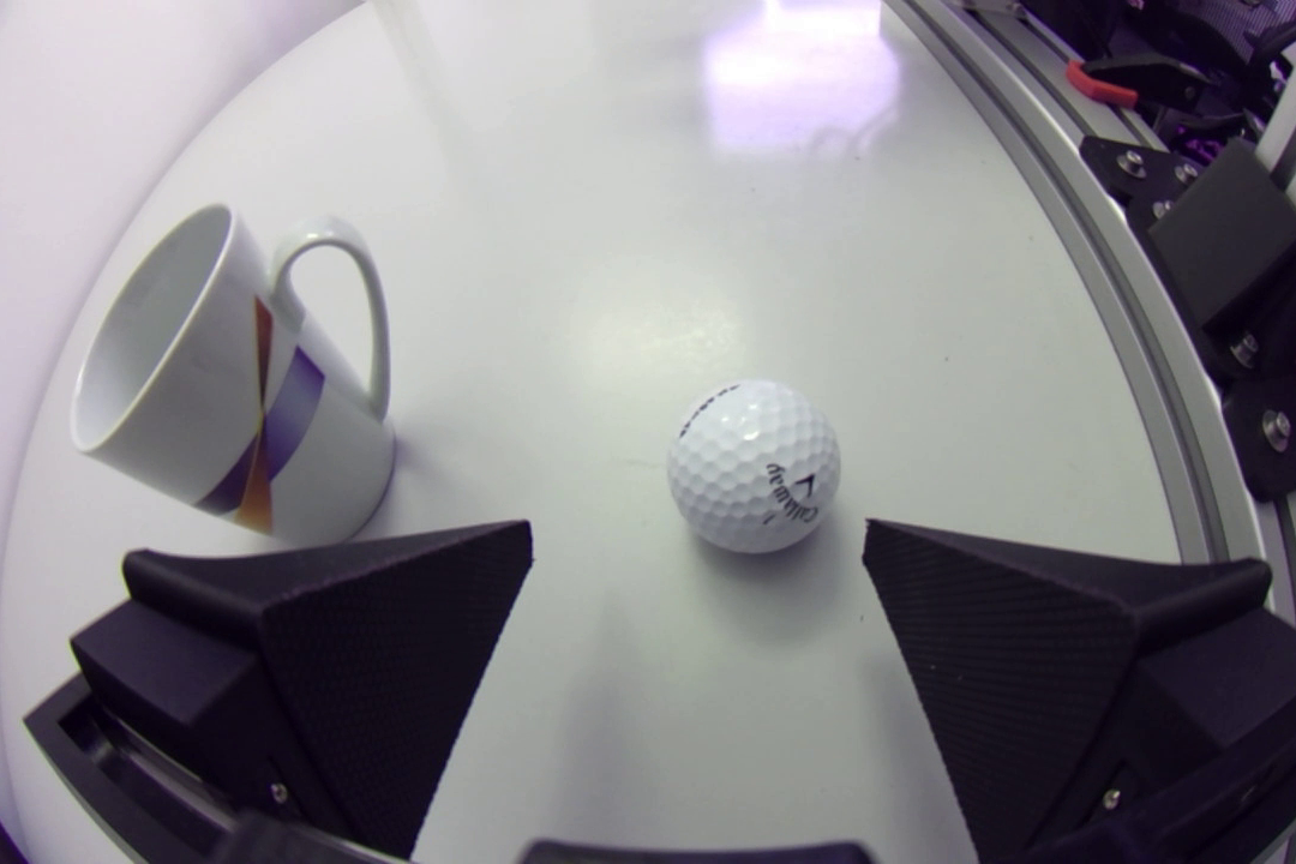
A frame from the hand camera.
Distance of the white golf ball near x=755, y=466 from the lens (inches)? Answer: ~4.6 in
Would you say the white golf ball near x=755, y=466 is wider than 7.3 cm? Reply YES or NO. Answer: NO
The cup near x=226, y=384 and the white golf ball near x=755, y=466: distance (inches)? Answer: ~5.0 in
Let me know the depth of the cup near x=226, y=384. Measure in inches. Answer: ~3.6 in
